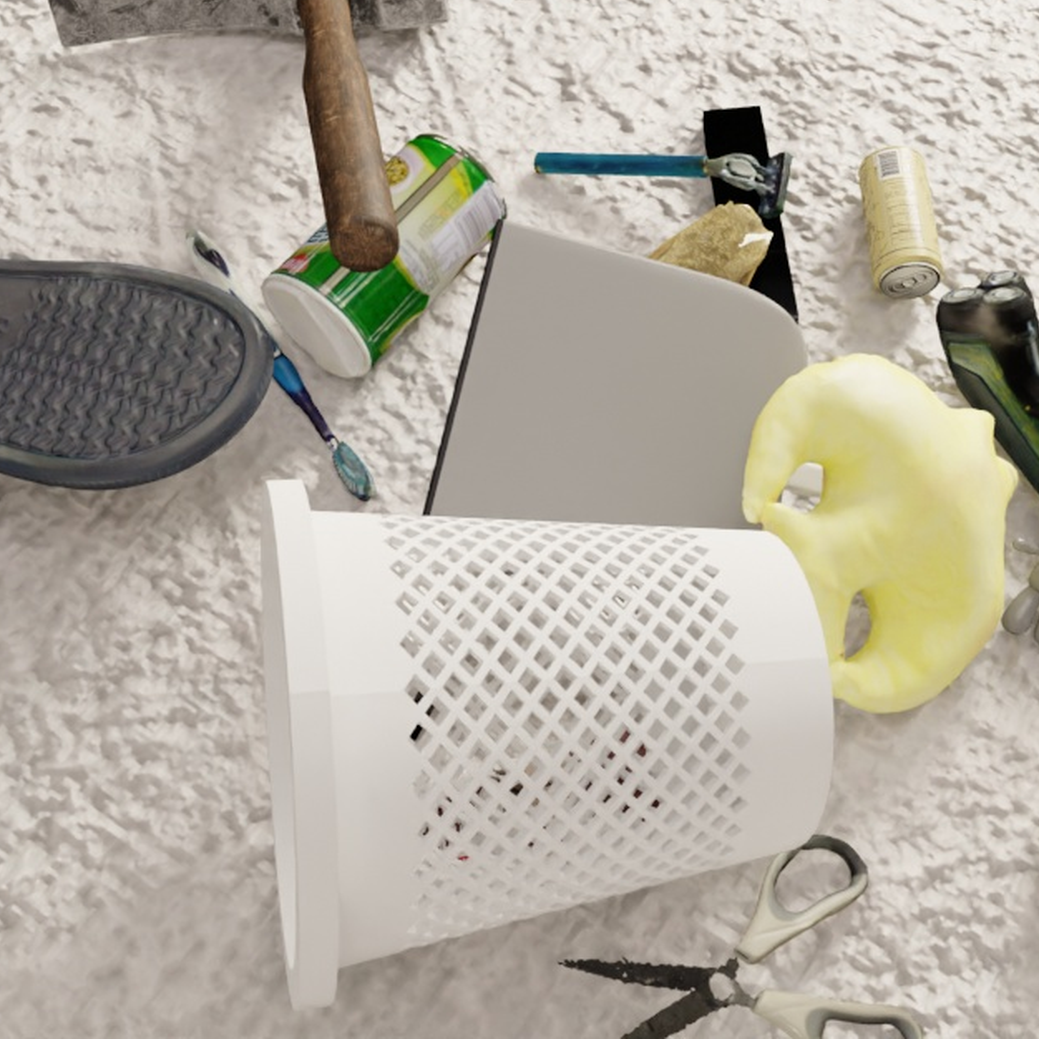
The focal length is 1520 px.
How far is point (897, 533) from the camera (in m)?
0.675
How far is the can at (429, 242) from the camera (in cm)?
78.1
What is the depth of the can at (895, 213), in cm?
83.9
